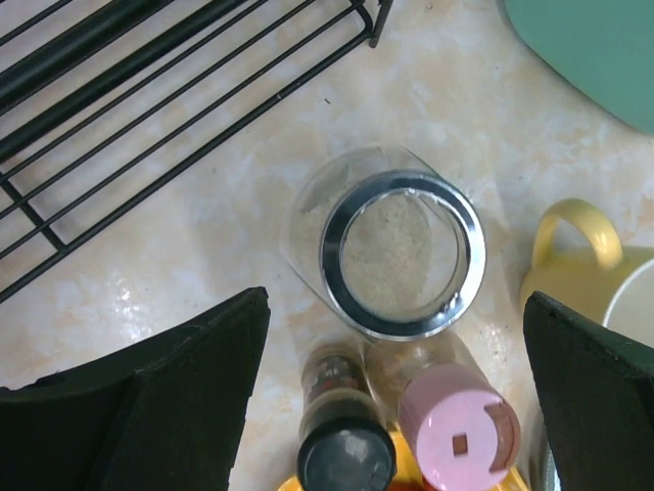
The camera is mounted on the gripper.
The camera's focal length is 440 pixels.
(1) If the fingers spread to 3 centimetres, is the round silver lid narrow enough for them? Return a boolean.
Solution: False
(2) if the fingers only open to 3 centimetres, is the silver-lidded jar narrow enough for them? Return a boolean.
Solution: False
